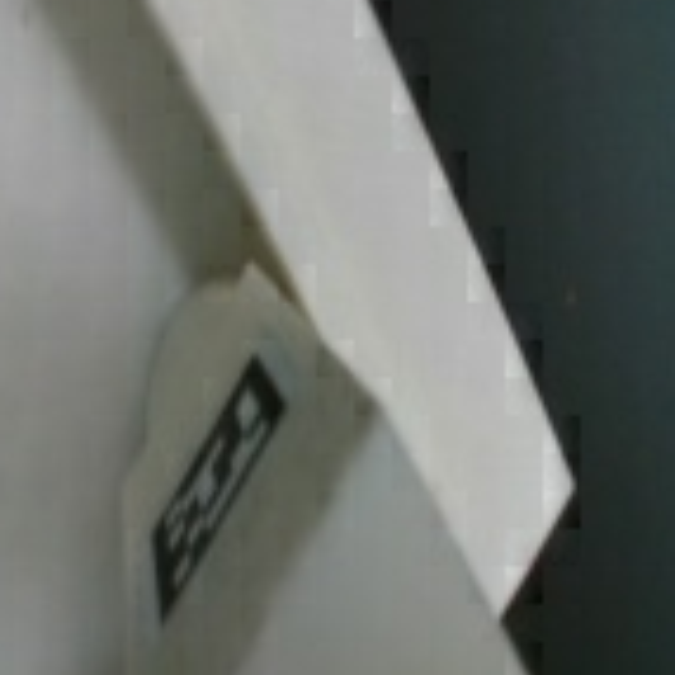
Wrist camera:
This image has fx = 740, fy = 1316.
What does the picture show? A blurry close-up of a slanted pale strip beside a rounded pale piece with a black-and-white patterned mark, with a dark area on the right.
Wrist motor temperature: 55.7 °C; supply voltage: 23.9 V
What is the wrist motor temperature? The wrist motor temperature is 55.7 °C.
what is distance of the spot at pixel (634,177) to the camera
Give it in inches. 7.0 inches
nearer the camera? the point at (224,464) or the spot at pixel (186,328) The point at (224,464)
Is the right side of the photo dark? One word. Yes
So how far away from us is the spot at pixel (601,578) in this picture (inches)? 7.3 inches
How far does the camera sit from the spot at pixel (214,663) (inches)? 2.7 inches
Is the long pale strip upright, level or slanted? Slanted diagonally
